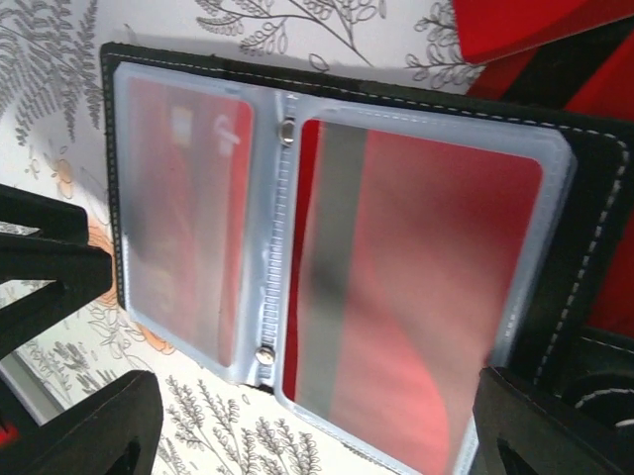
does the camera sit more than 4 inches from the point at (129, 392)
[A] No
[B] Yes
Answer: A
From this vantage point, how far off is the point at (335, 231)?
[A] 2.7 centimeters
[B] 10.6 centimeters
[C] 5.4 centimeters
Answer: B
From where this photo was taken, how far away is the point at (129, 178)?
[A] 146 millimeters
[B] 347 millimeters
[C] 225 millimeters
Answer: A
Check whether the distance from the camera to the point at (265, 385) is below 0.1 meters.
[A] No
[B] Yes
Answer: A
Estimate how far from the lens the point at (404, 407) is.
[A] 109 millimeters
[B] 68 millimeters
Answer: A
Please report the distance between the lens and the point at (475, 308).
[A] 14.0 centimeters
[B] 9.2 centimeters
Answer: B
